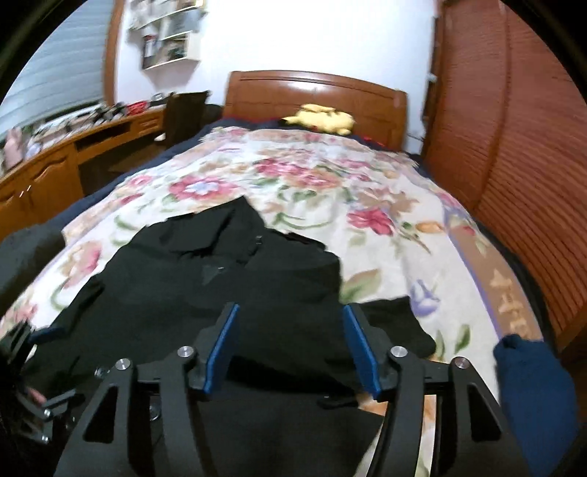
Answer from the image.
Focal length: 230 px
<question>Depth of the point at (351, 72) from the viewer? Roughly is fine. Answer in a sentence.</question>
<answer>Along the camera's viewing axis, the point at (351, 72) is 1.4 m out.</answer>
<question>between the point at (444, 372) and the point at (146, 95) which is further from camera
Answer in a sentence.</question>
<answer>Between the point at (444, 372) and the point at (146, 95), the object deeper in the scene is the point at (146, 95).</answer>
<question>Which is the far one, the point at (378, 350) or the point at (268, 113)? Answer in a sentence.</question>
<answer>Between the point at (378, 350) and the point at (268, 113), the more distant from the lens is the point at (268, 113).</answer>
